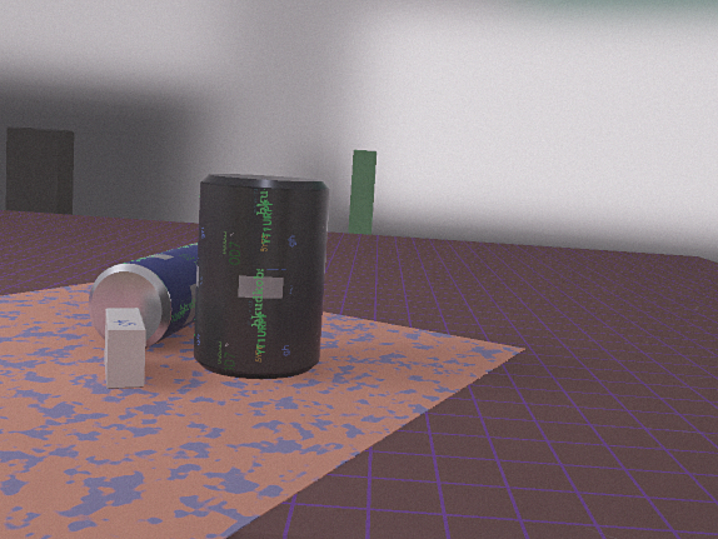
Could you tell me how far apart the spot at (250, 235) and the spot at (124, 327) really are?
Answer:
8 cm
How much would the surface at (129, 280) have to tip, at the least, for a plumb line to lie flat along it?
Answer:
0°
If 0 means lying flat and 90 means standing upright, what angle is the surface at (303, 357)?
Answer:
90°
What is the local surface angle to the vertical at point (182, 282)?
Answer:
31°
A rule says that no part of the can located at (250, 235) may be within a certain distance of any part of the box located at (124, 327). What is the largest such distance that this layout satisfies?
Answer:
3 cm
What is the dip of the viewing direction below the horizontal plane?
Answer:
9°
